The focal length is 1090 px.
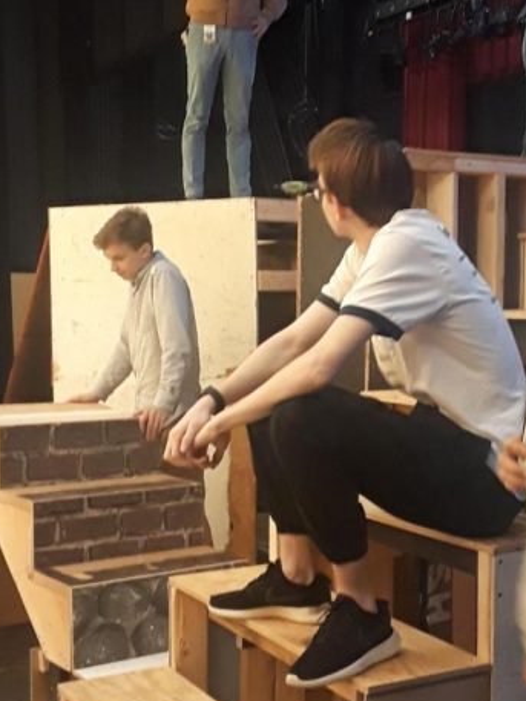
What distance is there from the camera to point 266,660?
234 cm

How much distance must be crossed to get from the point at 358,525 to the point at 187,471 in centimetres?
191

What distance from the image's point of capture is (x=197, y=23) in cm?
503

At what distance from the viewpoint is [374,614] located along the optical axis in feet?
6.53

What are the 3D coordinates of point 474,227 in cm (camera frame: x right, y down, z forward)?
(62, -36, 316)

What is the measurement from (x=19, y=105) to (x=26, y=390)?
6021 mm

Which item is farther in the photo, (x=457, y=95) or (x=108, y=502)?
(x=457, y=95)

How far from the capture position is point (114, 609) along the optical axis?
10.0 ft

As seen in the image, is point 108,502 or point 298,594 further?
point 108,502

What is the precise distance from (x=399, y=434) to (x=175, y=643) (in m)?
0.88

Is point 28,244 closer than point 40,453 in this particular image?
No

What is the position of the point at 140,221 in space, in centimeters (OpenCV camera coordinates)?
(-43, -45, 382)

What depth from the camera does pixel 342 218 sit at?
7.09 ft

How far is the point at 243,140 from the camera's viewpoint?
524 centimetres

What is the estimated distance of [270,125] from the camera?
844 cm

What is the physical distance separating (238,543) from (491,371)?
1.91 metres

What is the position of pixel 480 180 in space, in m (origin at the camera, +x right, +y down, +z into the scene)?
(0.63, -0.49, 3.14)

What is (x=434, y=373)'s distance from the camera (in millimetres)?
2047

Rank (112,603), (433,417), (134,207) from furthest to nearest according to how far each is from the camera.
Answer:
(134,207) → (112,603) → (433,417)

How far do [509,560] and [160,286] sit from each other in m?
2.12

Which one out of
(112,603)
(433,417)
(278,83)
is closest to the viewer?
(433,417)

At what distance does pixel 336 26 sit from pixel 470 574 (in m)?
7.55

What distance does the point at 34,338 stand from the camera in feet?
16.6
